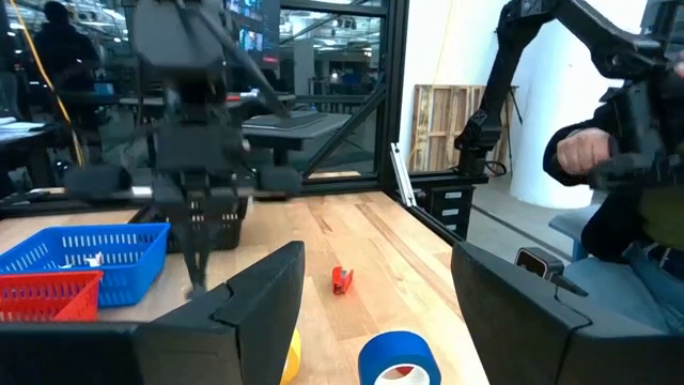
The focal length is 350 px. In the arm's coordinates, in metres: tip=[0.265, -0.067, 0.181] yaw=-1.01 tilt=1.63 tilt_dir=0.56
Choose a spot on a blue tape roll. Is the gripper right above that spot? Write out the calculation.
Blue tape roll: pixel (398, 348)
Where the gripper would land: below the image
Error right in the image: about 0.036 m
Error up in the image: about 0.121 m
Image right, in the arm's axes = (cos(yaw), sin(yaw)) = (cos(-1.01), sin(-1.01)) = (0.532, -0.847)
Image up, in the arm's axes = (-sin(yaw), cos(yaw)) = (0.847, 0.532)
Move = error right * image right + error up * image up = 0.036 * (0.532, -0.847) + 0.121 * (0.847, 0.532) = (0.122, 0.034) m
New position = tip + move = (0.265, -0.067) + (0.122, 0.034) = (0.387, -0.033) m
Length of the move = sqrt(0.122^2 + 0.034^2) = 0.127 m
Lined up (within 0.02 m)? 0.127 >= 0.02, so no
